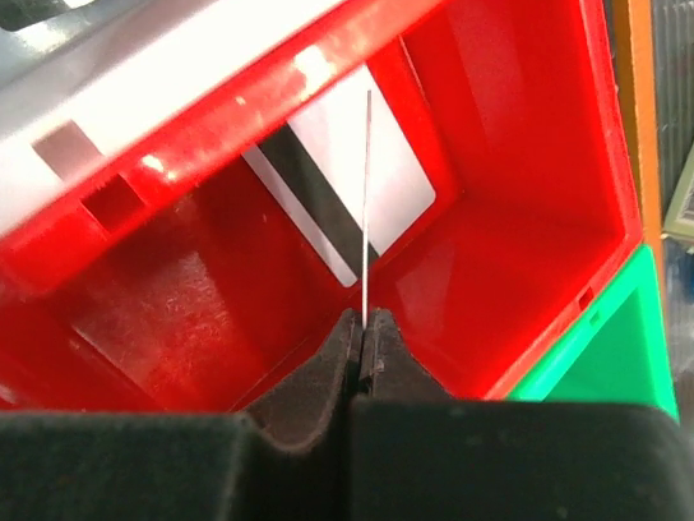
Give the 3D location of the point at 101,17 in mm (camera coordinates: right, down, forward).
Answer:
(-62, -62, 145)

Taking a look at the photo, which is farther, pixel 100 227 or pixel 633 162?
pixel 633 162

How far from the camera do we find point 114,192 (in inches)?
3.49

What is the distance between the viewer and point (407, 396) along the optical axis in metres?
0.084

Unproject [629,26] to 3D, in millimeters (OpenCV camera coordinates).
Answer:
(123, -102, 228)

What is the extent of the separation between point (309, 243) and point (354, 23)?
0.109 meters

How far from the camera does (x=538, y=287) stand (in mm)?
173

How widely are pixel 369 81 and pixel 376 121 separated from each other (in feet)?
0.047

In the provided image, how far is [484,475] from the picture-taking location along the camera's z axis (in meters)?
0.030

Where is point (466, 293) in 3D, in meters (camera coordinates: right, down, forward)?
(0.041, 0.011, 0.186)

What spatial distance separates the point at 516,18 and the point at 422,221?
0.293ft

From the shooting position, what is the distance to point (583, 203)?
0.564 feet

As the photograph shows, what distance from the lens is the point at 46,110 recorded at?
0.083 meters

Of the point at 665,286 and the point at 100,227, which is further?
the point at 665,286

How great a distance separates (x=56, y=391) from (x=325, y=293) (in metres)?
0.093

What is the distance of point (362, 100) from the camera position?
0.192 metres

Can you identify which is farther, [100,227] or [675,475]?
[100,227]

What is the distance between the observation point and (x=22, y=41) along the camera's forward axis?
13.8 cm

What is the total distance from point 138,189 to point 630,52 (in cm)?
23.0

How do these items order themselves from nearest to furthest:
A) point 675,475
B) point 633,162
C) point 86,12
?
point 675,475, point 86,12, point 633,162

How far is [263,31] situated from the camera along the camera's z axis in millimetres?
92

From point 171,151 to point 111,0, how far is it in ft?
0.263

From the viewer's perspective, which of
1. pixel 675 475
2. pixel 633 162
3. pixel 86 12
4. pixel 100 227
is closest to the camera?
pixel 675 475
